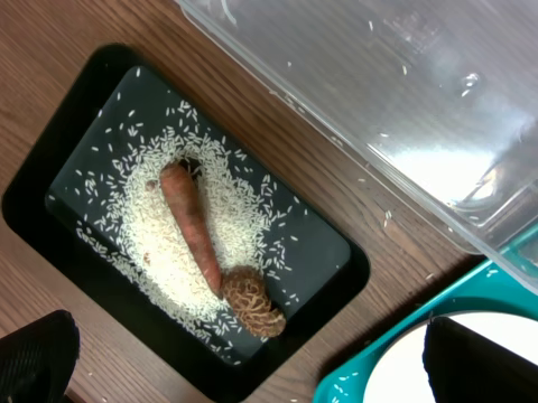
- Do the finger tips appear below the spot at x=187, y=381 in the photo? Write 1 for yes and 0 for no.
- 0.
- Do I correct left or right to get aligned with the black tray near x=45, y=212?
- Left.
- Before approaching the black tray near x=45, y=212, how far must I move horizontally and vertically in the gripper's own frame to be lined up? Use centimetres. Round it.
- 20 centimetres to the left / 9 centimetres down.
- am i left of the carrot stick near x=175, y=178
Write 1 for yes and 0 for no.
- 0
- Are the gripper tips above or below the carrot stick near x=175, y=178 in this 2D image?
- Below.
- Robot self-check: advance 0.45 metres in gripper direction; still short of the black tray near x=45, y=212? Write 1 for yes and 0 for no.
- 0
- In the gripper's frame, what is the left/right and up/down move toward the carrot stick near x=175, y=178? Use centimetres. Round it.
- 6 centimetres to the left / 4 centimetres down.
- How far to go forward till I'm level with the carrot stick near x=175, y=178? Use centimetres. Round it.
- 20 centimetres.
